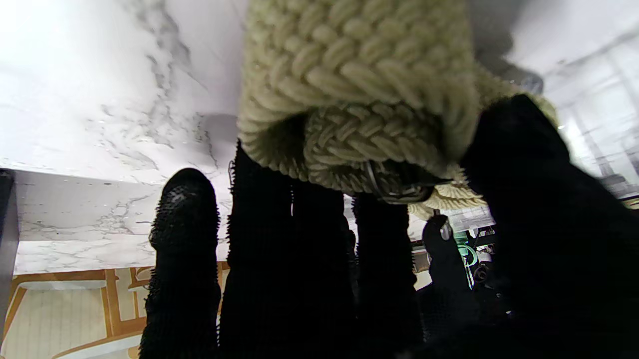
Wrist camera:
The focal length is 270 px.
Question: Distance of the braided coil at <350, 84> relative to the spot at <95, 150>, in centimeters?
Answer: 10.9 centimeters

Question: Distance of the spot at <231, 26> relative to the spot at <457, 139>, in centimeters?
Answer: 5.9 centimeters

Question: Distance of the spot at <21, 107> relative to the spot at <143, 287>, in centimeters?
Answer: 61.7 centimeters

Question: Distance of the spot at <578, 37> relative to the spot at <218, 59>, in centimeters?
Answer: 11.6 centimeters

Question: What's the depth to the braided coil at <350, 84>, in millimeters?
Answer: 54 millimeters

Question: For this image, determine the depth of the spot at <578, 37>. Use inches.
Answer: 3.5 inches

